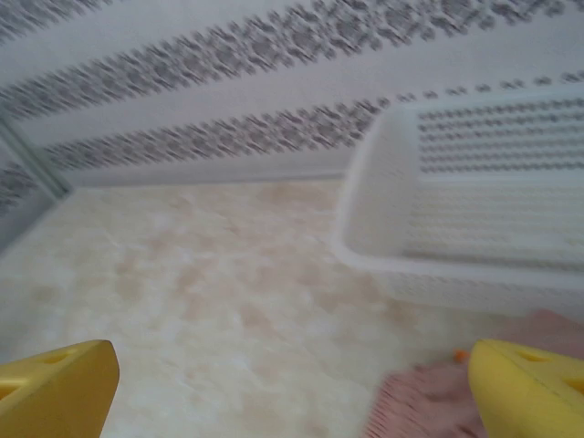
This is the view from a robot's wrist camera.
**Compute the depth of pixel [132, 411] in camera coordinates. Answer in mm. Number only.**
368

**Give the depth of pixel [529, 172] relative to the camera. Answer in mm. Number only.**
424

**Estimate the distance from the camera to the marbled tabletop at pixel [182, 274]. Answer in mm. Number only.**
500

